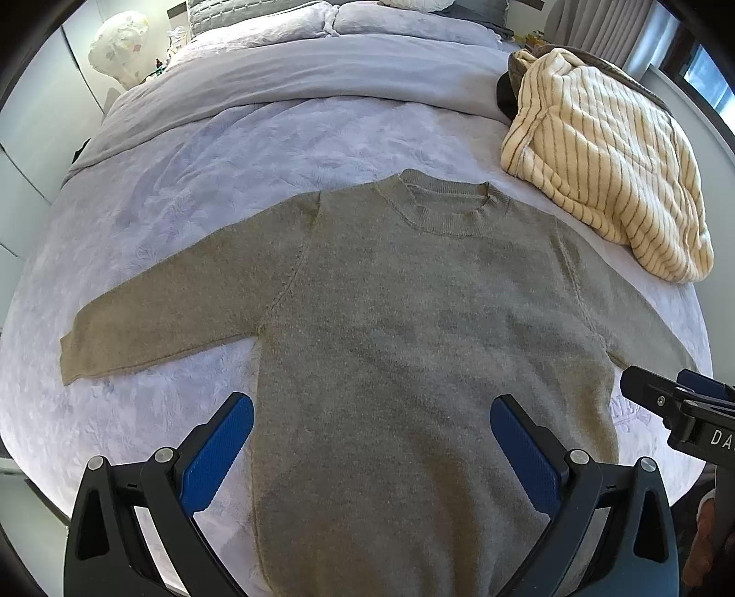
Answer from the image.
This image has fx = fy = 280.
Q1. Estimate depth: the surface at [482, 327]. Measure in cm. Number only.
A1. 28.5

Q2. Estimate depth: the surface at [158, 400]. Measure in cm. Number only.
A2. 24.9

Q3. Estimate depth: the surface at [374, 534]. Measure in cm. Number only.
A3. 20.2

